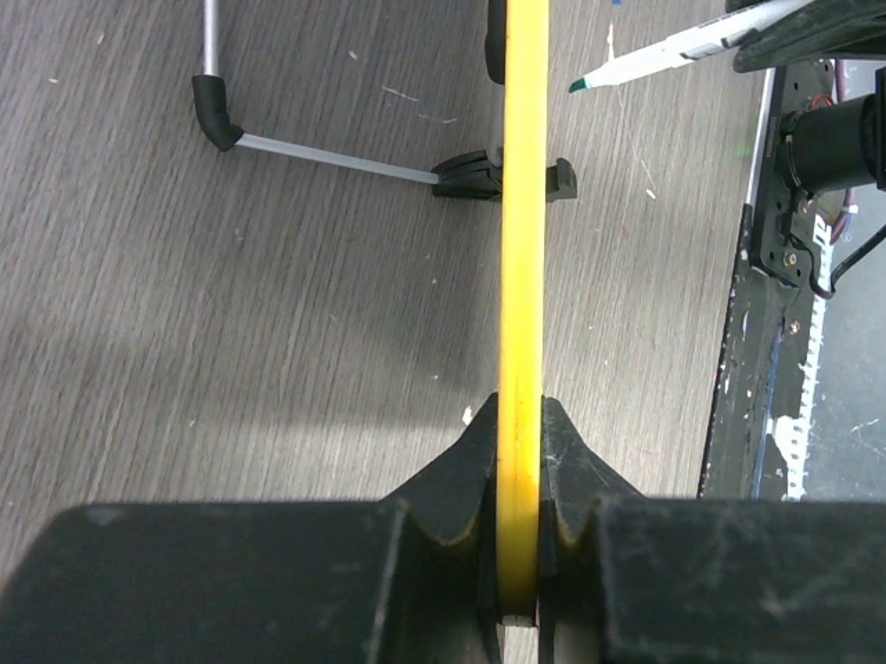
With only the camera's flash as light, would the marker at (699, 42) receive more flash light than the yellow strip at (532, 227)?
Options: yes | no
no

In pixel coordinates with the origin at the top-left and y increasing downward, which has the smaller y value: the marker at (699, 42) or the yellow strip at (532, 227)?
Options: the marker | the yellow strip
the marker

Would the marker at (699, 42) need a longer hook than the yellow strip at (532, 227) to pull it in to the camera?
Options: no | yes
yes

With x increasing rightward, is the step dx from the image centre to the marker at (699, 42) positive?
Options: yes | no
yes

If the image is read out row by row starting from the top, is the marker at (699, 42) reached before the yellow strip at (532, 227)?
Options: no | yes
yes

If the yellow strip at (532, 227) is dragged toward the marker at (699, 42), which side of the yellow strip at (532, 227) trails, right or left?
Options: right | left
left

